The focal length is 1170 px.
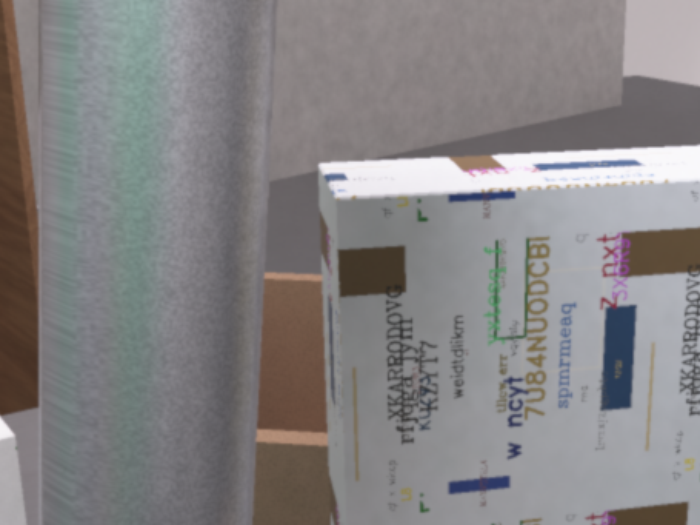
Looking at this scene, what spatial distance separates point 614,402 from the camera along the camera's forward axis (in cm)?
40.9

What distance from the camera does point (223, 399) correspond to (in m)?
0.25

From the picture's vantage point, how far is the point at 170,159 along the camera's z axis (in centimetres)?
22.9

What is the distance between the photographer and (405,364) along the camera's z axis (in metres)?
0.39

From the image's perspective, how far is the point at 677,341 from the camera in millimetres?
406
